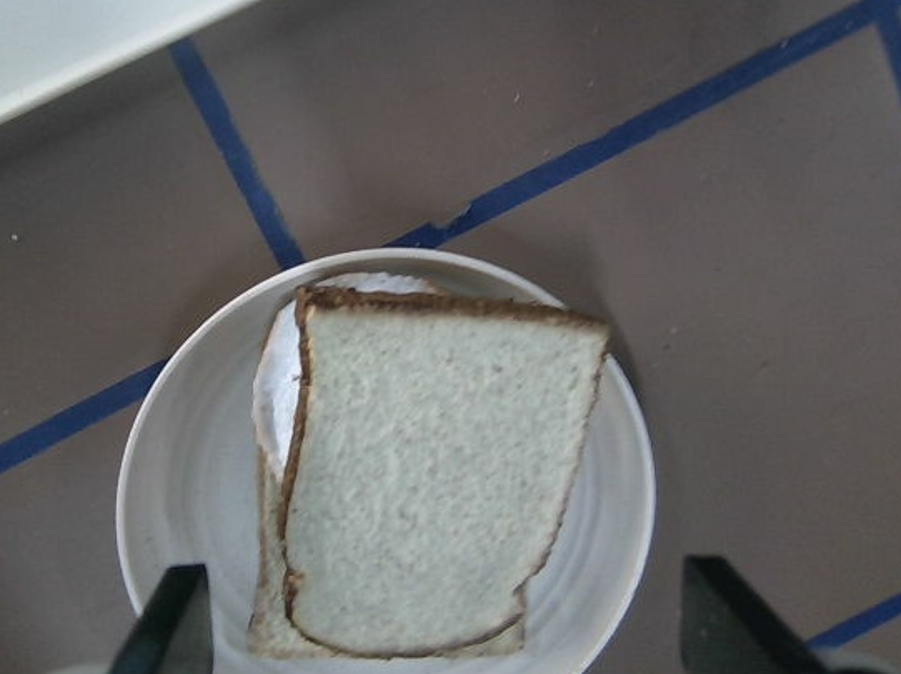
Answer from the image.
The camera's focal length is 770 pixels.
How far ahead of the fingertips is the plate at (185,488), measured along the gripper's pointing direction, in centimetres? 13.1cm.
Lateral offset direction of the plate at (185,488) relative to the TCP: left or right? Left.
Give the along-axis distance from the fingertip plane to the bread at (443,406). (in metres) 0.101m.
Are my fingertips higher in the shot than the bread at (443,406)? No.
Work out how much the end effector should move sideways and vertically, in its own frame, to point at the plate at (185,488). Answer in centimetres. Left by 8.7cm, then down by 2.9cm.
